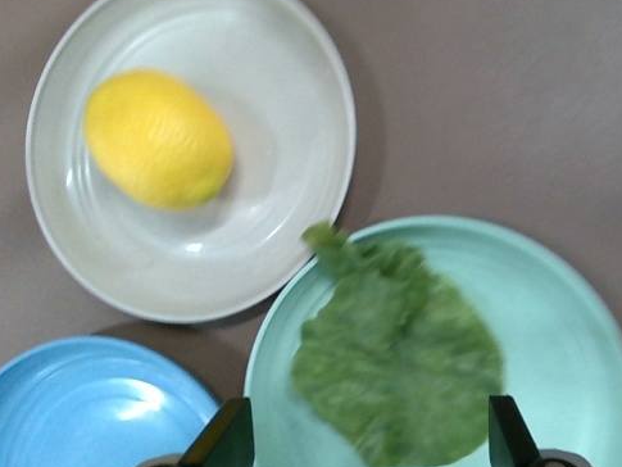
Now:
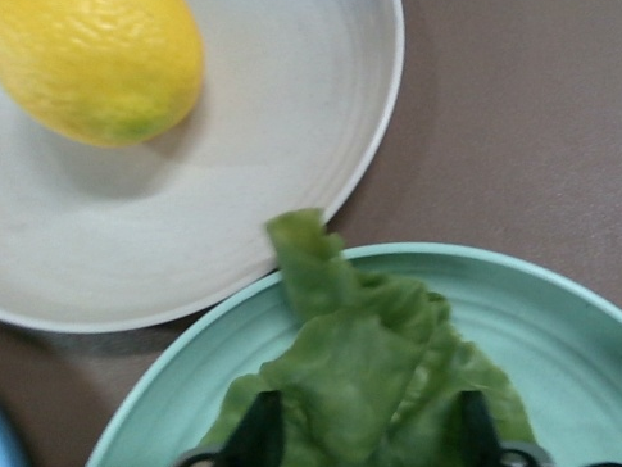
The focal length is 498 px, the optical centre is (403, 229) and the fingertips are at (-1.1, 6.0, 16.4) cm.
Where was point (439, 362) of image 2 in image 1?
[420, 287]
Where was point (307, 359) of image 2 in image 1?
[342, 302]
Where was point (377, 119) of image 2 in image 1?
[347, 142]
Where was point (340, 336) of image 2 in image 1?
[358, 286]
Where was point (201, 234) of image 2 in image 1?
[260, 241]
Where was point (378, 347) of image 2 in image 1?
[381, 287]
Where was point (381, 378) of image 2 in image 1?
[386, 303]
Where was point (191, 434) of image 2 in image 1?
[290, 357]
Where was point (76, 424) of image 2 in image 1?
[226, 367]
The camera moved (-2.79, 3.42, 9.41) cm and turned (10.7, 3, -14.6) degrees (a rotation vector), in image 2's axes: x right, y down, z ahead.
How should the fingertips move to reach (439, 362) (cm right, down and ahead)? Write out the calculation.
Match in image 1: (420, 287)
Lens distortion: small
Corrected for the turn = (420, 287) rotated by (-10.7, -3, 14.6) degrees = (366, 383)
Disparity in x = 366 - 439 = -73 px
Pixels from centre = 366 - 403 = -37 px
Depth = (focal length × move right - pixels from centre × move ahead) / disparity = (498 × (-2.79) - (-37) × 9.41) / (-73) = (-1389.42 - (-348.17)) / (-73) = -1041.25 / (-73) = 14.3 cm
Right of the camera = (x - centre x) × depth / focal length = (439 - 403) × 14.3 / 498 = 1.0 cm
Down from the camera = (y - centre y) × depth / focal length = (362 - 229) × 14.3 / 498 = 3.8 cm
Offset = (right, down, depth) - fingertips = (1.0, 3.8, 14.3) - (-1.1, 6.0, 16.4) = (2.1, -2.2, -2.1) cm
Is that point where the fingertips would close? no
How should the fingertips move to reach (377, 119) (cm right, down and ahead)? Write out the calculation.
Match in image 1: (347, 142)
Lens distortion: small
Corrected for the turn = (347, 142) rotated by (-10.7, -3, 14.6) degrees = (334, 220)
Disparity in y = 220 - 119 = 101 px
Pixels from centre = 220 - 229 = -9 px
Depth = (focal length × move down - pixels from centre × move ahead) / disparity = (498 × 3.42 - (-9) × 9.41) / 101 = (1703.16 - (-84.69)) / 101 = 1787.85 / 101 = 17.7 cm
Right of the camera = (x - centre x) × depth / focal length = (377 - 403) × 17.7 / 498 = -0.9 cm
Down from the camera = (y - centre y) × depth / focal length = (119 - 229) × 17.7 / 498 = -3.9 cm
Offset = (right, down, depth) - fingertips = (-0.9, -3.9, 17.7) - (-1.1, 6.0, 16.4) = (0.2, -9.9, 1.3) cm
Is that point where the fingertips would close? no
